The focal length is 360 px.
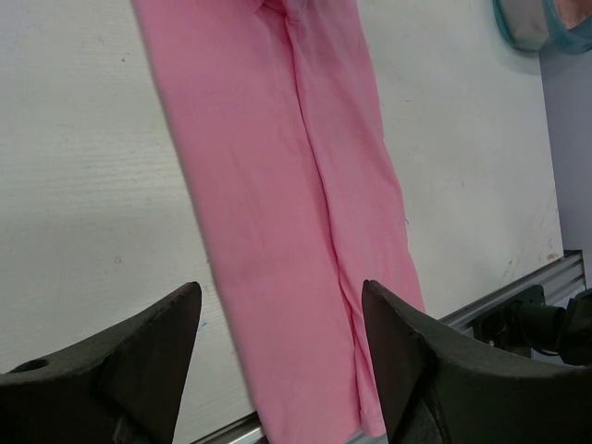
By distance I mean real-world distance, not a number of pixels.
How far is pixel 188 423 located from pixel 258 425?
6.1 centimetres

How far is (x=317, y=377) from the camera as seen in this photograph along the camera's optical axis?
1.087 ft

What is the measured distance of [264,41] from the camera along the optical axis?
32.1 cm

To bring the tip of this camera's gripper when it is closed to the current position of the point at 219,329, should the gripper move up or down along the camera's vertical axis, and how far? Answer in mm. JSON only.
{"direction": "down", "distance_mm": 60}

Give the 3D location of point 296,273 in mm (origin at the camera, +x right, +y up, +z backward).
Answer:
(-5, -44, -330)

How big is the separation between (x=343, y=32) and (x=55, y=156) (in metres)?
0.296

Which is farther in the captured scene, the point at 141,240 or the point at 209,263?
the point at 209,263

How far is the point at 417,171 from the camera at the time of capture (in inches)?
17.25

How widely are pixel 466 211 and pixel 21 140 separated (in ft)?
1.595

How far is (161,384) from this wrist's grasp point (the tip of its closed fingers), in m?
0.060

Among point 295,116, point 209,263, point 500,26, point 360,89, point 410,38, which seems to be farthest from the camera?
point 500,26

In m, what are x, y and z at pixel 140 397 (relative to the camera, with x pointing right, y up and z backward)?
(-0.040, -0.043, -0.089)

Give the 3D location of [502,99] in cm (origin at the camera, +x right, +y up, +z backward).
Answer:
(32.0, 20.0, -56.9)

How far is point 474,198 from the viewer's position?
19.93 inches

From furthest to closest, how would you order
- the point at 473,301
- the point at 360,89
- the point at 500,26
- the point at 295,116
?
the point at 500,26, the point at 473,301, the point at 360,89, the point at 295,116

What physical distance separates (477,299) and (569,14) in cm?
55.0

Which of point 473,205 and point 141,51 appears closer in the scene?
point 141,51

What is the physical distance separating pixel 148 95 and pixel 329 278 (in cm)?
22.1

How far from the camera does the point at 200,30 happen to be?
28.8 cm

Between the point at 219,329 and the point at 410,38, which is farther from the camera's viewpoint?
the point at 410,38

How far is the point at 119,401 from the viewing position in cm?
7.8

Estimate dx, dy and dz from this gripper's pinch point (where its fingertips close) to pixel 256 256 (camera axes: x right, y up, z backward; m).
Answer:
(-0.031, -0.003, -0.161)

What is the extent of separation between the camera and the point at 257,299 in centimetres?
30.7

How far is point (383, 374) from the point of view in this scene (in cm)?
11.4

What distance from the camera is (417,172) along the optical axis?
438 millimetres

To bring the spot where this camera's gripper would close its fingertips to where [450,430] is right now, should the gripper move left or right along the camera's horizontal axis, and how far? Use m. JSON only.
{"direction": "right", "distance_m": 0.036}

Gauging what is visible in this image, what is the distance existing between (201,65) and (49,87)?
4.24 inches
